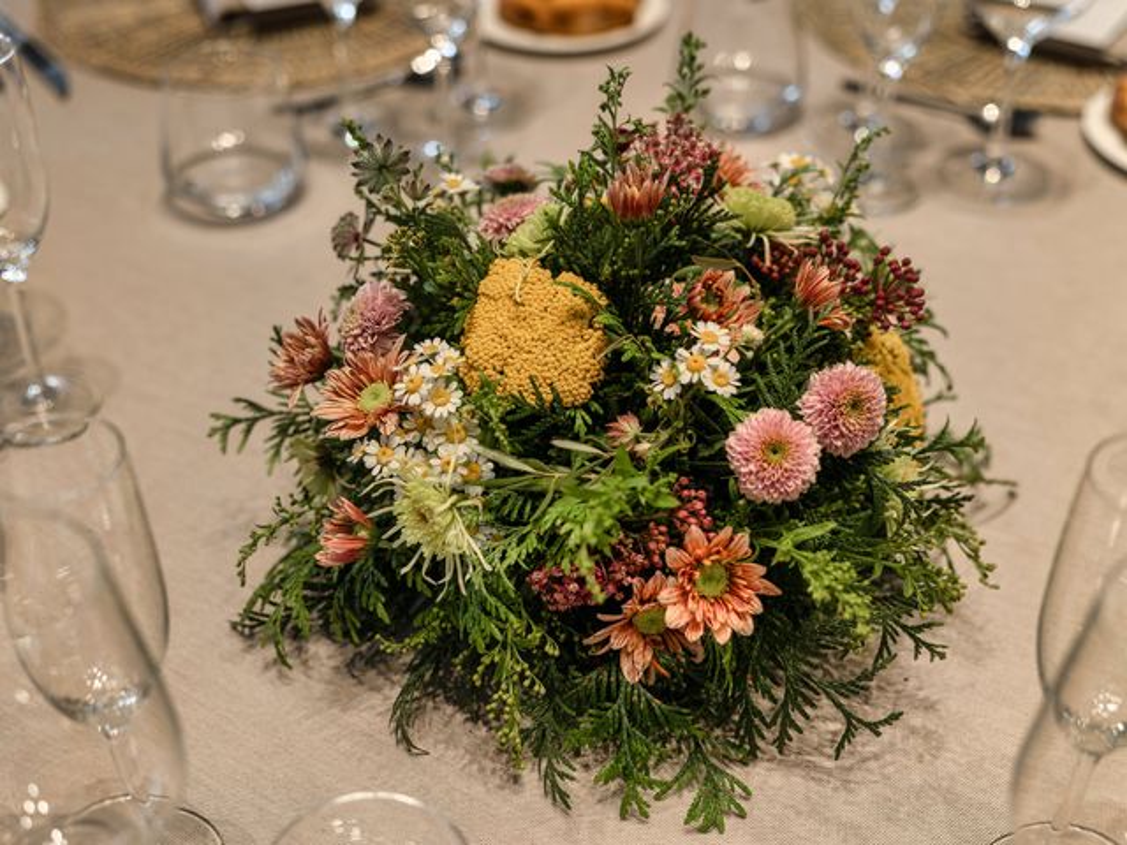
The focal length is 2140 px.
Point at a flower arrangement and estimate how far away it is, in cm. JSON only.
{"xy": [620, 453], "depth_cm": 93.2}
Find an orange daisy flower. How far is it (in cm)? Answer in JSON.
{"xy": [714, 587], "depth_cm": 92.4}
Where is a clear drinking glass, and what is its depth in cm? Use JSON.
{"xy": [229, 134], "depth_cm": 136.3}
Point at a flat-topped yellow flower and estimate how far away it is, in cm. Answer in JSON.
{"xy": [534, 333], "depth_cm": 95.9}
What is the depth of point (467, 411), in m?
0.956
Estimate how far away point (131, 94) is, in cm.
148.2
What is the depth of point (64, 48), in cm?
152.1
